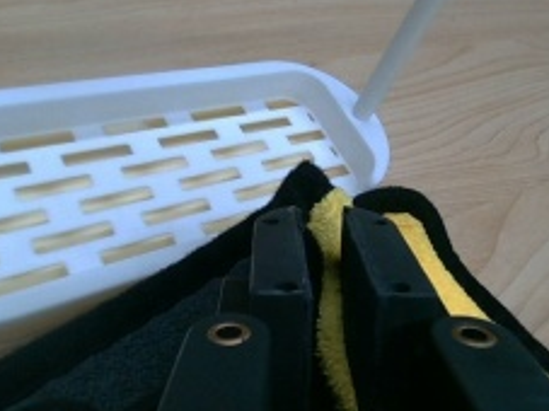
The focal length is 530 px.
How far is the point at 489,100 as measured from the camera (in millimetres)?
280

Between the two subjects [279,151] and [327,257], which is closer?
[327,257]

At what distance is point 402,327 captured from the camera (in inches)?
2.89

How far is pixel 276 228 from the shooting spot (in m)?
0.09

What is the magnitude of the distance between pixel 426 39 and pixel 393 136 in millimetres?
89

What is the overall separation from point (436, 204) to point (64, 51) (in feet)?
0.53

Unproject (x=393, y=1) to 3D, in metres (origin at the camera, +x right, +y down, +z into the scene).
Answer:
(0.069, -0.119, 0.310)

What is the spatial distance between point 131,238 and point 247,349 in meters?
0.10

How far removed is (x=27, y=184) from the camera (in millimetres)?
152

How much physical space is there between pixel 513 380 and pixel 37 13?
21.9 cm

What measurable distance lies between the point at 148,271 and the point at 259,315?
8.1 centimetres

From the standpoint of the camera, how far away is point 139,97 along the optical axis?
0.17 metres

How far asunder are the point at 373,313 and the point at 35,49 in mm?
181

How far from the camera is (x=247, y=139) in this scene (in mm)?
191

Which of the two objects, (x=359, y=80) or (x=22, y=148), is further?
(x=359, y=80)

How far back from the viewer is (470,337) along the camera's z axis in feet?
0.23

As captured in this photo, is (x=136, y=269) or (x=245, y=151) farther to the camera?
(x=245, y=151)

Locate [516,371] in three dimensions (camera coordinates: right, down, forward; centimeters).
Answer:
(2.9, 2.0, 6.2)

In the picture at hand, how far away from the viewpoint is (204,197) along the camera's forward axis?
0.17 meters

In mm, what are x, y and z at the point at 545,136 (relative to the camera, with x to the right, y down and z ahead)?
(141, -36, 276)

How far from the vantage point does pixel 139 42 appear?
0.22m

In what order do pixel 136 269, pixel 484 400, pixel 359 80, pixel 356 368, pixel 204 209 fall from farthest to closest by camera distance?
pixel 359 80 → pixel 204 209 → pixel 136 269 → pixel 356 368 → pixel 484 400

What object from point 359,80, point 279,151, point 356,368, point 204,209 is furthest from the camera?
point 359,80
